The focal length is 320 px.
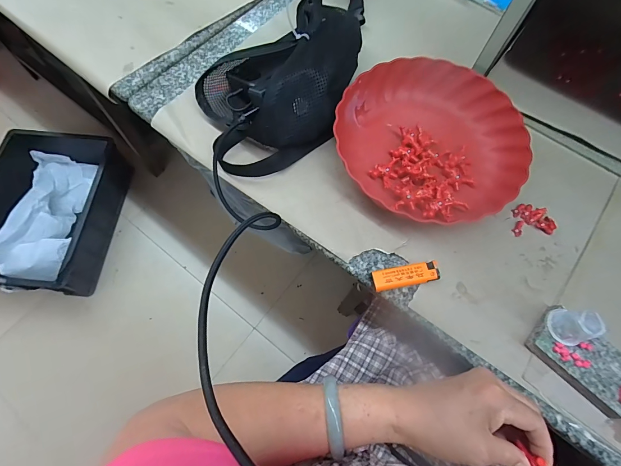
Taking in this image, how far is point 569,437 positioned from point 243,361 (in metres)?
0.879

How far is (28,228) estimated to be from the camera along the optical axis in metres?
1.060

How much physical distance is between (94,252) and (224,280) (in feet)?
1.436

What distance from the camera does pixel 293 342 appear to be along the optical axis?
1065 millimetres

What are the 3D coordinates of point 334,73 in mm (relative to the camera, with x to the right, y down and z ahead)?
(32, -207, 420)

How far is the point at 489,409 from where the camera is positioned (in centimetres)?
25.3

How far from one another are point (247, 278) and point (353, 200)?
0.802 metres

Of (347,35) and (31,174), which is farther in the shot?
(31,174)

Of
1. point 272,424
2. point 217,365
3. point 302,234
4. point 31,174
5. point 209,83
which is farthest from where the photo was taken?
point 31,174

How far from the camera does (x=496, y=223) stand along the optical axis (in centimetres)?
42.5

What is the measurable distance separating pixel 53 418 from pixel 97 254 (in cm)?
50.0

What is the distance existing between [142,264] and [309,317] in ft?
1.988

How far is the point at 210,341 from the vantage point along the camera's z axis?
3.420 ft

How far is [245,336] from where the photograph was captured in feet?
3.489

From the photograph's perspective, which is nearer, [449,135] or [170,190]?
[449,135]

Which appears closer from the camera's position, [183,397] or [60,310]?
[183,397]

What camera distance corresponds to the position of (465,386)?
270 millimetres

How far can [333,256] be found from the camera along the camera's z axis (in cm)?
39.6

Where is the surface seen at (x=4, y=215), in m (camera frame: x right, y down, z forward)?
(-1.021, -0.059, 1.080)

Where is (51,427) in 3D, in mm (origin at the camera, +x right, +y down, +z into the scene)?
(-761, 573, 954)

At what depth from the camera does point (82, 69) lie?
51.0 cm

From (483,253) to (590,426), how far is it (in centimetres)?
20.3

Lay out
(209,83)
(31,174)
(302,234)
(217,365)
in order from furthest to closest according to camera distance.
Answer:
(31,174)
(217,365)
(209,83)
(302,234)
